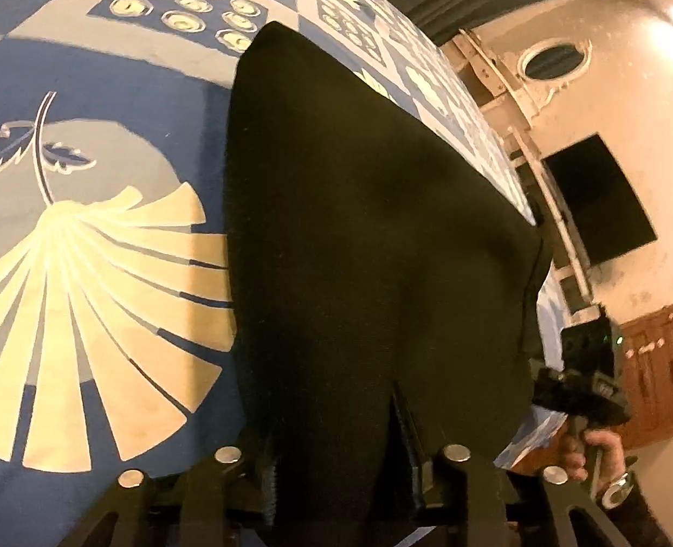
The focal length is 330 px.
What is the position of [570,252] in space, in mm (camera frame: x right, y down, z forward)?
(1301, -152, 1518)

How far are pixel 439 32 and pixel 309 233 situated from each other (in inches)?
133.19

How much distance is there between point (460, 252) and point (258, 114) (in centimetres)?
14.1

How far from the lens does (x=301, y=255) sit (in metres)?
0.109

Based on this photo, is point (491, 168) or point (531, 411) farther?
point (491, 168)

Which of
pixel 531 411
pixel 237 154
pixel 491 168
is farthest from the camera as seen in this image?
pixel 491 168

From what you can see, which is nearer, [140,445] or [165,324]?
[140,445]

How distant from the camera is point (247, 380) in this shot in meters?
0.105

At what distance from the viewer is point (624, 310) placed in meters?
1.384

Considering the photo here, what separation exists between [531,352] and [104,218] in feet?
0.984

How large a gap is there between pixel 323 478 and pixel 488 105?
102.86 inches

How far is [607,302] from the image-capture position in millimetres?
1481

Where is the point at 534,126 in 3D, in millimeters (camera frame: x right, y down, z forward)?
(1553, -1214, 2112)

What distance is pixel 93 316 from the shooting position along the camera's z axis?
87 mm

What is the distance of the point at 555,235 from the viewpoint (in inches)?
65.45

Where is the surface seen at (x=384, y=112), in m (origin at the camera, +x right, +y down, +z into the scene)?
(0.026, -0.090, 0.169)

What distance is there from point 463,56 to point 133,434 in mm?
3172

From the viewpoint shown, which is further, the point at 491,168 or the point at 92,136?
the point at 491,168

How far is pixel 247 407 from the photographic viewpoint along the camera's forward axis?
0.104 metres

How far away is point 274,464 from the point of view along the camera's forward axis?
0.074 metres

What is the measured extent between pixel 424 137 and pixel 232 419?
17.9 cm

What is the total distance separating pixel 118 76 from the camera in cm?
12.4

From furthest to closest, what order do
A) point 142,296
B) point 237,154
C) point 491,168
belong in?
point 491,168 → point 237,154 → point 142,296
